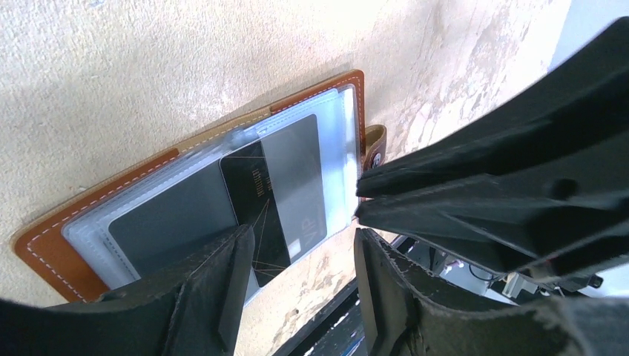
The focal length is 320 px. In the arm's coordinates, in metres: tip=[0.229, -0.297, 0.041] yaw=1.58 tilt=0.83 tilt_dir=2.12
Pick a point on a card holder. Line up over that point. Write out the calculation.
Card holder: pixel (52, 255)
Spot straight below the gripper: (271, 212)
Error right in the picture: about -0.086 m
Error up in the picture: about 0.017 m, after correcting for the viewing angle (in raw pixels, the point is below the landing spot)
Picture right, in the arm's axes = (cos(yaw), sin(yaw)) = (cos(1.58), sin(1.58)) = (-0.009, 1.000)
Picture up, in the arm's axes = (-sin(yaw), cos(yaw)) = (-1.000, -0.009)
Move = error right * picture right + error up * picture up = -0.086 * (-0.009, 1.000) + 0.017 * (-1.000, -0.009) = (-0.016, -0.086) m
Goal = tip + move = (0.229, -0.297) + (-0.016, -0.086) = (0.213, -0.383) m
Distance to move = sqrt((-0.016)^2 + (-0.086)^2) = 0.087 m
Lined up to begin with (within 0.02 m)? 0.087 >= 0.02, so no
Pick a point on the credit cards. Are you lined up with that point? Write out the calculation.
Credit cards: pixel (289, 178)
Spot straight below the gripper: (271, 212)
Error right in the picture: about 0.013 m
Error up in the picture: about 0.015 m
Picture right, in the arm's axes = (cos(yaw), sin(yaw)) = (cos(1.58), sin(1.58)) = (-0.009, 1.000)
Picture up, in the arm's axes = (-sin(yaw), cos(yaw)) = (-1.000, -0.009)
Move = error right * picture right + error up * picture up = 0.013 * (-0.009, 1.000) + 0.015 * (-1.000, -0.009) = (-0.015, 0.013) m
Goal = tip + move = (0.229, -0.297) + (-0.015, 0.013) = (0.214, -0.284) m
Distance to move = sqrt((-0.015)^2 + 0.013^2) = 0.01985 m
Lined up (within 0.02 m)? 0.01985 < 0.02, so yes
